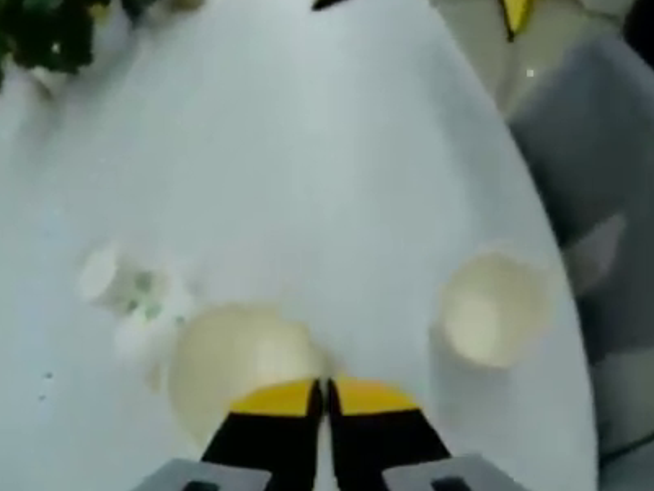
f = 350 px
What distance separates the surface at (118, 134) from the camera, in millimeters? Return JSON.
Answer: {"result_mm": 419}
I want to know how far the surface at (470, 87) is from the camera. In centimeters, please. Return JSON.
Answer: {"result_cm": 35.8}
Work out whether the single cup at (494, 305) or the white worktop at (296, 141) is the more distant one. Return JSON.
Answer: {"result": "white worktop"}
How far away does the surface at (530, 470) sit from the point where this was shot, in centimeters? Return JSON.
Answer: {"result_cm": 21.9}
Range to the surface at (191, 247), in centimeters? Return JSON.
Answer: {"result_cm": 33.8}
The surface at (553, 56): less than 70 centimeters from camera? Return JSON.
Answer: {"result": false}
